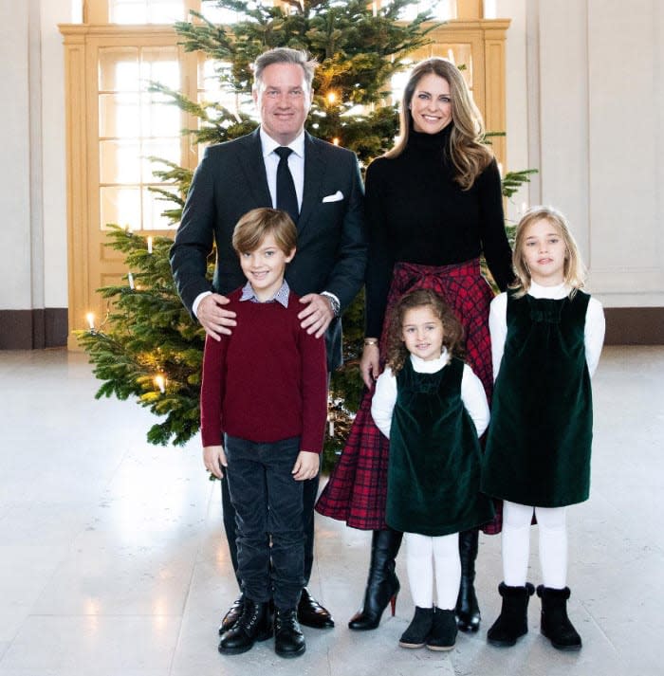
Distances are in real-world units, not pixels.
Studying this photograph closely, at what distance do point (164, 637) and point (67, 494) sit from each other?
180 cm

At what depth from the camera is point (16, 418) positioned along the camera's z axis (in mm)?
6172

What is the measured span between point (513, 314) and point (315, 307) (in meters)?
0.53

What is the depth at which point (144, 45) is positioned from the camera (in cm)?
1004

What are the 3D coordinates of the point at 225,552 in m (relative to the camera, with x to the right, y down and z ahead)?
(-0.38, 0.77, 3.57)

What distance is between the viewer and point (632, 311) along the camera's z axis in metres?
9.93

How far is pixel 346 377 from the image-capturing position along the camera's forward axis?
3.95 m

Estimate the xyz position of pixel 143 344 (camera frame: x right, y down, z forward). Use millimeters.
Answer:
(-727, 26, 3850)

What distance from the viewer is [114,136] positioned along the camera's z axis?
10.1 metres

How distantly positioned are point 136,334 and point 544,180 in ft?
22.8

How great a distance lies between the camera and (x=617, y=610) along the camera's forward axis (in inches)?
115

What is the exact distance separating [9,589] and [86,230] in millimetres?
7327

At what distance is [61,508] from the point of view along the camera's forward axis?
4.12m

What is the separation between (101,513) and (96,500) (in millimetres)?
235

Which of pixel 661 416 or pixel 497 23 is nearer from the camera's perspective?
pixel 661 416

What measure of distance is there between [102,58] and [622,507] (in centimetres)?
775

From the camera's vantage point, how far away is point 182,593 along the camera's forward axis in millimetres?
3098

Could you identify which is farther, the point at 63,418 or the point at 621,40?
the point at 621,40

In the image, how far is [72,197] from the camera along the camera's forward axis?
10.0m

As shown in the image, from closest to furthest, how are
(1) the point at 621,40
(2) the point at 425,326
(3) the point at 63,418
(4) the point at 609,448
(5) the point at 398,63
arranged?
1. (2) the point at 425,326
2. (5) the point at 398,63
3. (4) the point at 609,448
4. (3) the point at 63,418
5. (1) the point at 621,40

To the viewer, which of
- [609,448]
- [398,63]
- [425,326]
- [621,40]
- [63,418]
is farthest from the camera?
[621,40]

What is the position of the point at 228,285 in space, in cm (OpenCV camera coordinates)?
(-29, -15, 279)

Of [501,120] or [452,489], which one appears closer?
[452,489]
